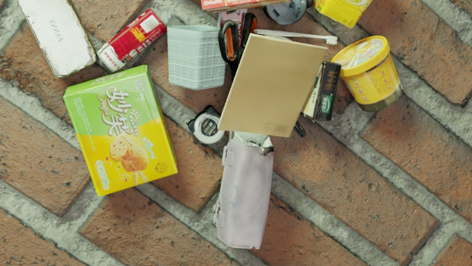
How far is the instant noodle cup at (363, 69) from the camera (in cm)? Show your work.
Edge pixels: (355, 41), (387, 106)
Physical span ≈ 14.4 cm
Apparent span = √((387 − 355)² + (106 − 41)²) = 72 px
Focal length ≈ 580 px
Distance from the camera = focal length × physical span ÷ apparent span = 580 × 14.4 ÷ 72 = 116.0 cm
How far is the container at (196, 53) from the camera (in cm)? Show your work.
Edge pixels: (196, 24), (196, 90)
Physical span ≈ 12.2 cm
Apparent span = 90 − 24 = 66 px
Distance from the camera = focal length × physical span ÷ apparent span = 580 × 12.2 ÷ 66 = 107.2 cm
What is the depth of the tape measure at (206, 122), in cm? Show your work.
Edge pixels: (197, 113), (219, 140)
Physical span ≈ 6.8 cm
Apparent span = √((219 − 197)² + (140 − 113)²) = 35 px
Distance from the camera = focal length × physical span ÷ apparent span = 580 × 6.8 ÷ 35 = 112.7 cm
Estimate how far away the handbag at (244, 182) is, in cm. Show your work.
Edge pixels: (252, 133), (236, 248)
Physical span ≈ 22.2 cm
Apparent span = √((252 − 236)² + (248 − 133)²) = 116 px
Distance from the camera = focal length × physical span ÷ apparent span = 580 × 22.2 ÷ 116 = 111.0 cm
